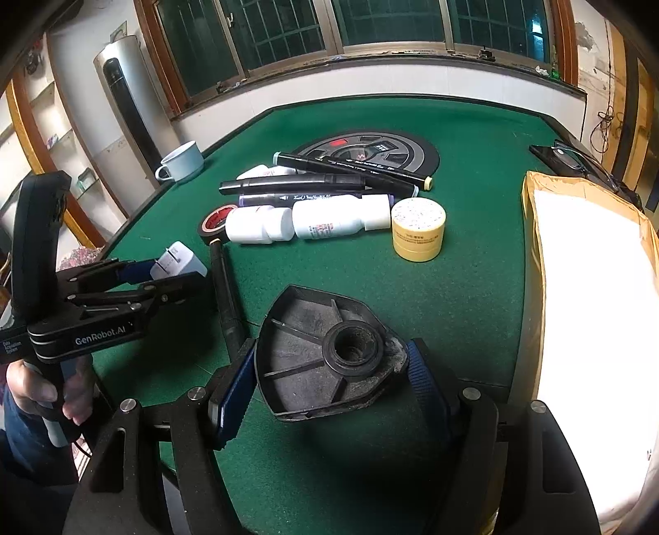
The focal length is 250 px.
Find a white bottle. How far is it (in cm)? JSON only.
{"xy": [344, 214], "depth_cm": 18.9}
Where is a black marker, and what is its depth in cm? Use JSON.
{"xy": [378, 181], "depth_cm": 22.5}
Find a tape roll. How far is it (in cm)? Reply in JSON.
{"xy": [417, 218], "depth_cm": 16.2}
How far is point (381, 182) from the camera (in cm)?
22.5
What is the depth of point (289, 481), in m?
0.102
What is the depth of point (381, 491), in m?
0.092
